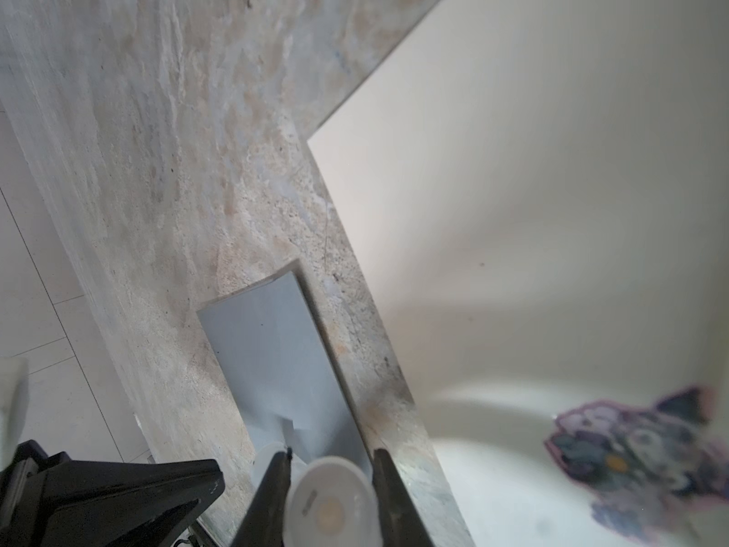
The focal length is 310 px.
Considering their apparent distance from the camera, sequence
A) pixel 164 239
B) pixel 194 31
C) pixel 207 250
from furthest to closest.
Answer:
1. pixel 164 239
2. pixel 207 250
3. pixel 194 31

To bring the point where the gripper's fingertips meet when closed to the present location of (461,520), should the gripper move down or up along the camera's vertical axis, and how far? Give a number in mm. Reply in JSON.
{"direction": "down", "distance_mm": 25}

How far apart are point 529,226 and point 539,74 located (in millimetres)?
26

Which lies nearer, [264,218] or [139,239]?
[264,218]

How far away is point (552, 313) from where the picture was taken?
0.242 ft

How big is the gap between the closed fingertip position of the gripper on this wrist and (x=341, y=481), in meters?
0.011

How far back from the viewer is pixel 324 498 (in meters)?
0.079

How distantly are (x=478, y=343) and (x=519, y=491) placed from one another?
0.043 m

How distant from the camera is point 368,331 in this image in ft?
0.359

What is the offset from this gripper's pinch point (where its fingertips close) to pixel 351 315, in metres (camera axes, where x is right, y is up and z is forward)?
(0.008, 0.042, 0.023)

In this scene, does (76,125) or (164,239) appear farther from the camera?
(76,125)

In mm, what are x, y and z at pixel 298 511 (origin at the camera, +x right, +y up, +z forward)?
(-18, -60, 77)

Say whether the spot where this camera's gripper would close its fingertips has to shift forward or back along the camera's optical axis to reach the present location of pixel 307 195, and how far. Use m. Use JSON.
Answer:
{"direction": "forward", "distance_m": 0.019}

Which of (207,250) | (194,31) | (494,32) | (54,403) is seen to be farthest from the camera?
(54,403)

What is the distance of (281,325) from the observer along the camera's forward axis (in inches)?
5.44

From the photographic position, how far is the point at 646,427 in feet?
0.227

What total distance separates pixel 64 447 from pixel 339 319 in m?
0.717

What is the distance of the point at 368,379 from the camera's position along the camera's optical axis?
0.380ft

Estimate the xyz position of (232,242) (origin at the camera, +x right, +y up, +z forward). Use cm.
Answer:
(-6.7, 1.4, 14.6)

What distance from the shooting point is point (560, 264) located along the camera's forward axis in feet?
0.231

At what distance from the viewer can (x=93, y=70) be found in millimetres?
185

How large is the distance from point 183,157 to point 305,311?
0.335 ft

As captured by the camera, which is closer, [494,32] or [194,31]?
[494,32]

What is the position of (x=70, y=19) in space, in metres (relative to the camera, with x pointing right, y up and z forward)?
(-0.187, 0.152, 0.183)

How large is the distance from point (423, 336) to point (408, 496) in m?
0.039

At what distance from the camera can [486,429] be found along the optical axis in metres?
0.090

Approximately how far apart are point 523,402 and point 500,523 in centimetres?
4.4
